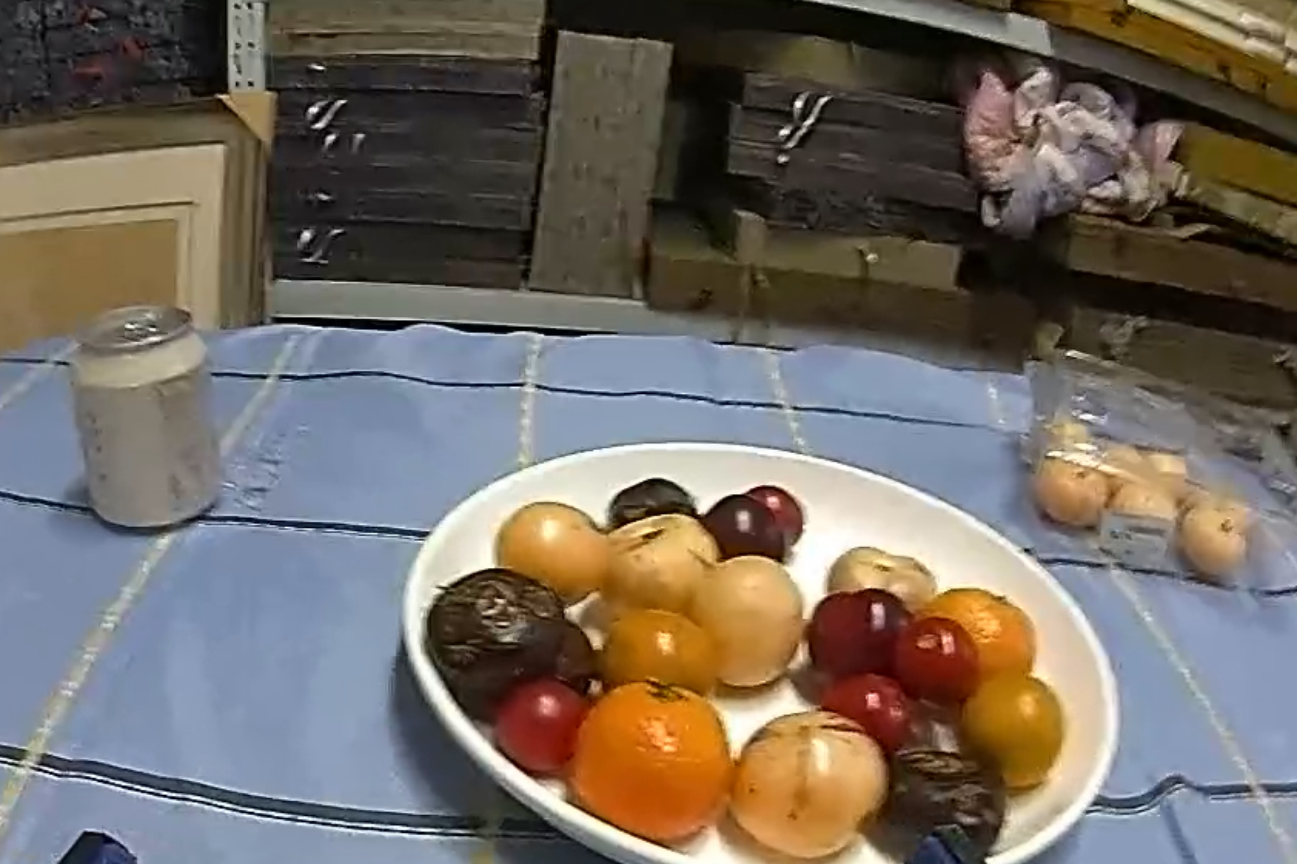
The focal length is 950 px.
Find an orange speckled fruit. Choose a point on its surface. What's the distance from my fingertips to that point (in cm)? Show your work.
Where the fingertips would meet: at (522, 818), depth ≈ 13.1 cm
Orange speckled fruit: at (652, 763), depth ≈ 25.5 cm
Ahead = object depth − fingertip depth = 25.5 − 13.1 = 12.4 cm
Right of the fingertips ≈ 3.5 cm
Down from the fingertips ≈ 1.8 cm
Total distance = √(ahead² + right² + down²) = √(12.4² + 3.5² + 1.8²) = 13.0 cm
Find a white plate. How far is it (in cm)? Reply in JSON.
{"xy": [847, 505], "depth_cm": 41.5}
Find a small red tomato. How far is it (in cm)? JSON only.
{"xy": [934, 652], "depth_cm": 29.2}
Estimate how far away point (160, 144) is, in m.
1.156
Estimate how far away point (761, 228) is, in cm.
127.8
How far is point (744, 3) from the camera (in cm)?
117.6
